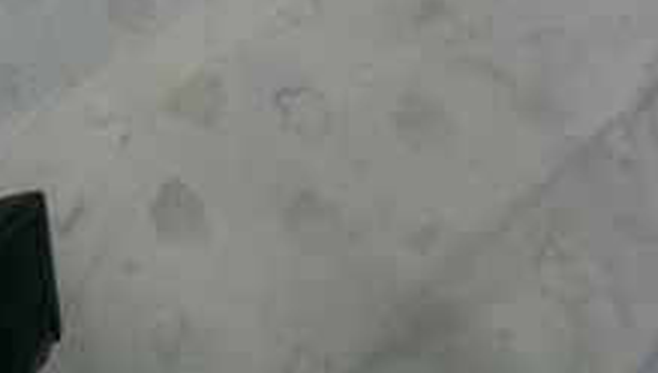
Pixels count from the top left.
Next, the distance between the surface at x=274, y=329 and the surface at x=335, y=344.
0.6 inches.
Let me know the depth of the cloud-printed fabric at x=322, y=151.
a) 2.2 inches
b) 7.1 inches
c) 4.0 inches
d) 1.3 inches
b)
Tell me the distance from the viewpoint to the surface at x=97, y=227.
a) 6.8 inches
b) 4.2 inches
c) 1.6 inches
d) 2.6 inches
a)
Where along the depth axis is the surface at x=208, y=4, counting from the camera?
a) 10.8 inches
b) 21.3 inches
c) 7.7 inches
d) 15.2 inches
c)
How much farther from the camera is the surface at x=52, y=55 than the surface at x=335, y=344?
1.2 inches.
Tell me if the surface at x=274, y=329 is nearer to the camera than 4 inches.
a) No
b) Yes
a)
